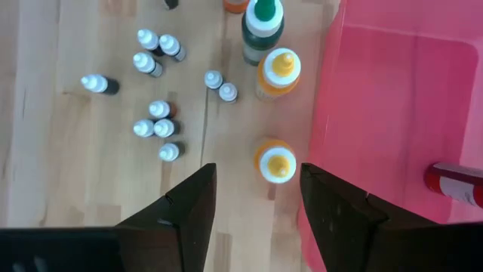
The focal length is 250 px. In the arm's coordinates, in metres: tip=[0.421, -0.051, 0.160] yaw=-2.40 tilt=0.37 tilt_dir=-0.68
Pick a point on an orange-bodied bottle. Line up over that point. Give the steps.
Orange-bodied bottle: at (275, 160)
Going straight down, the gripper lands at: (260, 162)
Offset right in the image ≈ 0.011 m
Offset up in the image ≈ 0.001 m
Image right, in the arm's axes = (cos(yaw), sin(yaw)) = (cos(-2.40), sin(-2.40)) = (-0.737, -0.675)
Image up, in the arm's axes = (-sin(yaw), cos(yaw)) = (0.675, -0.737)
Move = offset right * image right + offset up * image up = 0.011 * (-0.737, -0.675) + 0.001 * (0.675, -0.737) = (-0.007, -0.008) m
Goal = tip + move = (0.421, -0.051) + (-0.007, -0.008) = (0.414, -0.059) m
Length of the move = sqrt((-0.007)^2 + (-0.008)^2) = 0.011 m
Lined up before moving (within 0.02 m)? 0.011 < 0.02, so yes
